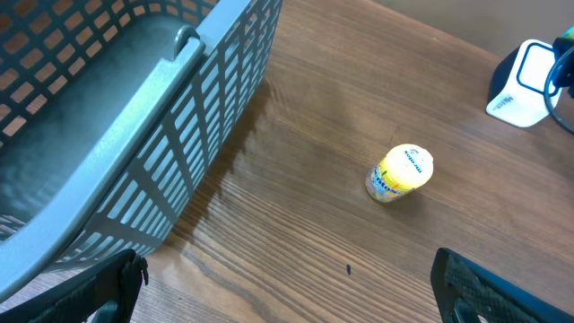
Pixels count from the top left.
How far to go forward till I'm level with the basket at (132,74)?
377 mm.
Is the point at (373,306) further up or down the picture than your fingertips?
Down.
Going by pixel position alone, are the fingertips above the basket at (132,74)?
No.
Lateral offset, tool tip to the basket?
Left by 235 mm.
